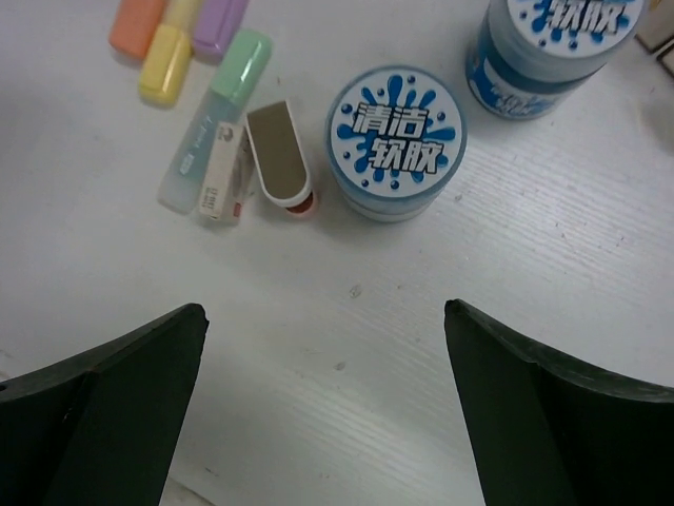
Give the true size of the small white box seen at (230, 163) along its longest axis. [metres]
0.053 metres.
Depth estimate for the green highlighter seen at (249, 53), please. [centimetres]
24.8 centimetres.
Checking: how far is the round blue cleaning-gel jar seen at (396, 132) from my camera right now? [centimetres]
18.5 centimetres.
